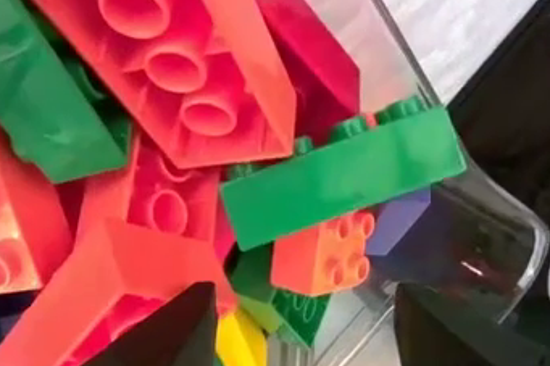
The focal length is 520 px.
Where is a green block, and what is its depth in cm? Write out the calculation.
Location: (375, 163)
Edge pixels: (226, 210), (454, 129)
Apparent size = √((454 - 226)² + (210 - 129)²) = 242 px
Actual size ≈ 6.3 cm
Distance = focal length × actual size / apparent size = 520 × 6.3 / 242 = 13.5 cm
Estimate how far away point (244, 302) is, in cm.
20.8
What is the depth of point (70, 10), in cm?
9.6
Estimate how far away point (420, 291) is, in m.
0.097
